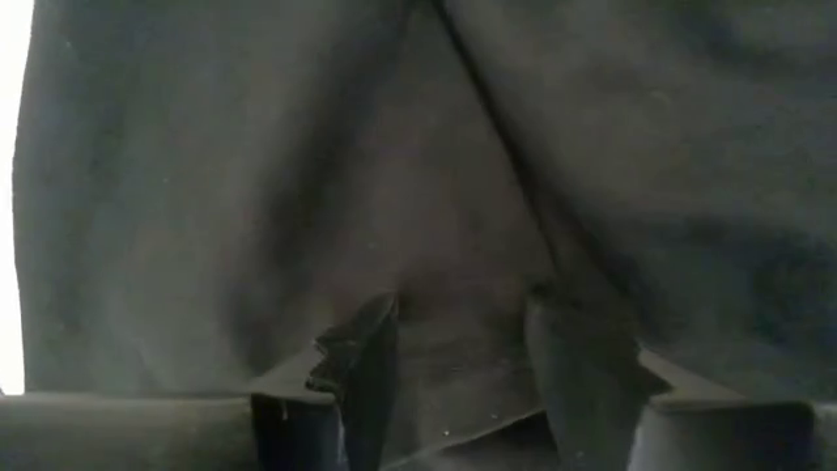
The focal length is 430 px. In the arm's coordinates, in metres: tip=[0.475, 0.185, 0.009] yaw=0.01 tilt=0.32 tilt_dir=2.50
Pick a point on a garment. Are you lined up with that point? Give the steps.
Garment: at (292, 156)
Where the gripper would land: (465, 305)
Offset right in the image ≈ -0.048 m
Offset up in the image ≈ 0.038 m
Image right, in the arm's axes = (cos(yaw), sin(yaw)) = (cos(0.01), sin(0.01)) = (1.000, 0.010)
Image up, in the arm's axes = (-sin(yaw), cos(yaw)) = (-0.010, 1.000)
Move = offset right * image right + offset up * image up = -0.048 * (1.000, 0.010) + 0.038 * (-0.010, 1.000) = (-0.048, 0.038) m
New position = tip + move = (0.475, 0.185) + (-0.048, 0.038) = (0.427, 0.223) m
Distance to move = sqrt((-0.048)^2 + 0.038^2) = 0.061 m
Lined up (within 0.02 m)? 0.061 >= 0.02, so no
